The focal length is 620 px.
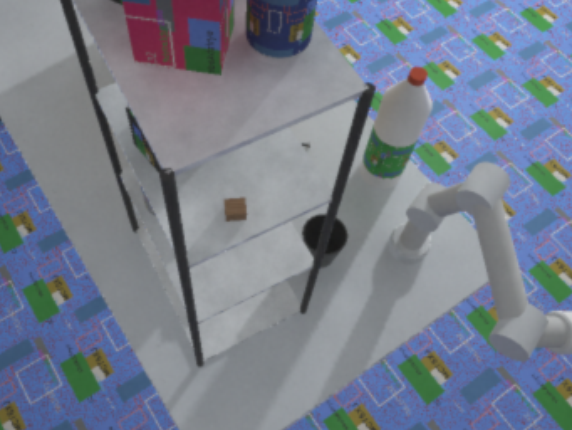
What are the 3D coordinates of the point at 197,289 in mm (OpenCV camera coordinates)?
(-134, 112, 931)

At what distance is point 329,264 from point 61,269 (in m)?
1.287

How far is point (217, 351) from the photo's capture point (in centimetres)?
110.4

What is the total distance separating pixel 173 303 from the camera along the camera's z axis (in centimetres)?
113.8

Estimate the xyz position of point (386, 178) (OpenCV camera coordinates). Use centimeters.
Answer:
(20.1, -7.3, 126.0)

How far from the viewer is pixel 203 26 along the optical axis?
52.9cm

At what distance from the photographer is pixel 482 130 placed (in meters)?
2.557

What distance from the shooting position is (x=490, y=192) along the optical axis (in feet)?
3.088

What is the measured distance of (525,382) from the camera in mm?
2096

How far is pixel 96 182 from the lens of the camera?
125.2 centimetres

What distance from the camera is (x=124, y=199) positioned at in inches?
42.72

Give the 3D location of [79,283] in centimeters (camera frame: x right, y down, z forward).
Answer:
(-71.9, 23.7, 212.5)

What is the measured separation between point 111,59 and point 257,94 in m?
0.148

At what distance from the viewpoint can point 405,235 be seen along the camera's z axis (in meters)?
1.174

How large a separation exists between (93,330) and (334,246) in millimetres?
1174
